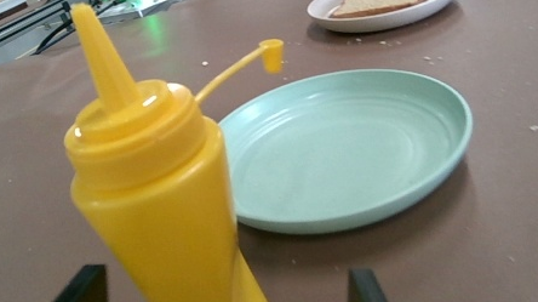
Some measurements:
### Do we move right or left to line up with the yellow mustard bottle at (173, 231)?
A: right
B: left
B: left

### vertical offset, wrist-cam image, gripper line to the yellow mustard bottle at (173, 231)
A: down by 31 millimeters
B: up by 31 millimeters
B: up by 31 millimeters

